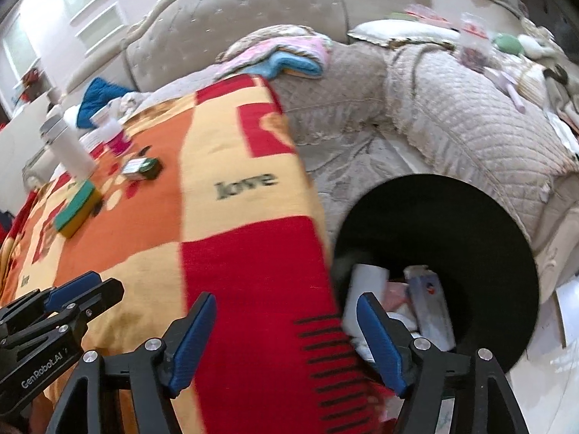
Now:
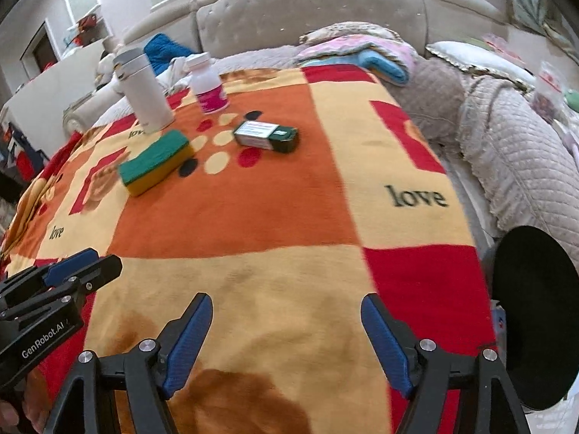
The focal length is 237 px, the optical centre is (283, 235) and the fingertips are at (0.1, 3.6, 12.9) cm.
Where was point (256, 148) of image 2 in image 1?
[137, 181]
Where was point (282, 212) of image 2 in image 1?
[139, 228]
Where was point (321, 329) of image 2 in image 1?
[146, 310]
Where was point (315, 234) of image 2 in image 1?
[152, 240]
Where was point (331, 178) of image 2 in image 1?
[174, 191]
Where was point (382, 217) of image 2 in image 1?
[204, 212]
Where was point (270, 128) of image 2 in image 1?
[140, 163]
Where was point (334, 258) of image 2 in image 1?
[159, 255]
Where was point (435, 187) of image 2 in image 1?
[268, 169]
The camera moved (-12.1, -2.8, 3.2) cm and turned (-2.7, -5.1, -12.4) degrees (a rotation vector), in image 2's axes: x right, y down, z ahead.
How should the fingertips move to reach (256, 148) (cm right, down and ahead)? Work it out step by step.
In image 1: (137, 181)
Lens distortion: too large to triangulate
Depth by eye ≈ 24.8 cm
Right of the camera ≈ -3.0 cm
Down from the camera ≈ -9.6 cm
Offset = (right, down, depth) − fingertips = (-3.0, -9.6, 24.8) − (0.1, 3.6, 12.9) = (-3.1, -13.2, 11.9) cm
Between the fingers? no
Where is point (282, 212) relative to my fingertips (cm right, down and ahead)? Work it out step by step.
In image 1: (139, 228)
Lens distortion: too large to triangulate
Depth by eye ≈ 18.9 cm
Right of the camera = (x − centre x) × depth ÷ focal length = (282 − 283) × 18.9 ÷ 237 = -0.1 cm
Down from the camera = (y − centre y) × depth ÷ focal length = (212 − 235) × 18.9 ÷ 237 = -1.8 cm
Offset = (right, down, depth) − fingertips = (-0.1, -1.8, 18.9) − (0.1, 3.6, 12.9) = (-0.2, -5.4, 6.0) cm
Between the fingers? no
